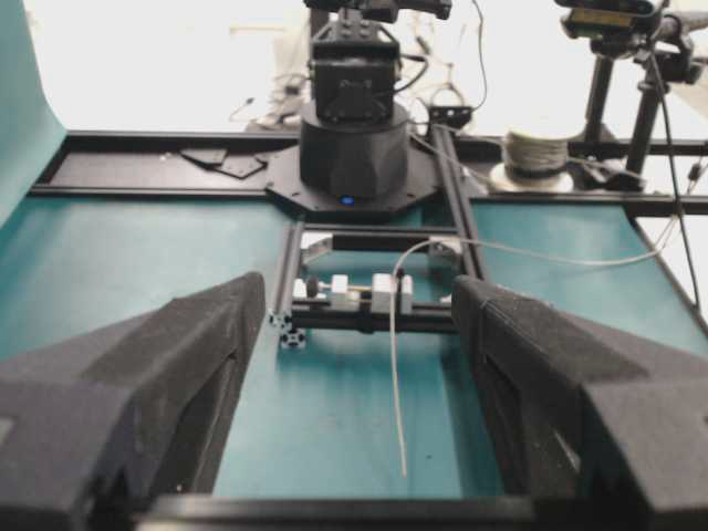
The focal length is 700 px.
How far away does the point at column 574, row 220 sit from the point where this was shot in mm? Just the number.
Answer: 774
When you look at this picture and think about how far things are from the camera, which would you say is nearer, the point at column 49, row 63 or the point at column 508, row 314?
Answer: point at column 508, row 314
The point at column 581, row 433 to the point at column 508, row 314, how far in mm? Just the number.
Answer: 33
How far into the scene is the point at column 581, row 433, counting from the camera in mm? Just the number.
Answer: 98
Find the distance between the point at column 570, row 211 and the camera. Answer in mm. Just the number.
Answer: 792
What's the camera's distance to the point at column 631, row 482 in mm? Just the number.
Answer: 88
